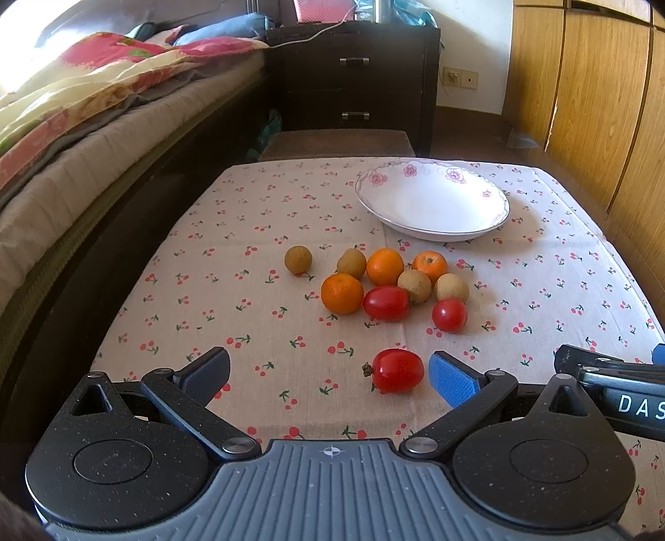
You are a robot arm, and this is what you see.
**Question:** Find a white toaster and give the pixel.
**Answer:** I don't see the white toaster anywhere in the frame.

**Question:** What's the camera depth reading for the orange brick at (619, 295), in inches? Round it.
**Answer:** I can't spot any orange brick.

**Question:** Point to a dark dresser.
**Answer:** (354, 79)

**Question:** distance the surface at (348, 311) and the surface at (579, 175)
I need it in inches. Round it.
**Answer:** Looks like 40in.

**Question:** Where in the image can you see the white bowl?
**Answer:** (495, 195)

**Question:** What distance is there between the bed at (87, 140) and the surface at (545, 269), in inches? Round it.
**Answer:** Estimated: 21in.

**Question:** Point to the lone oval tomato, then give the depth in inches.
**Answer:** (397, 371), 8in

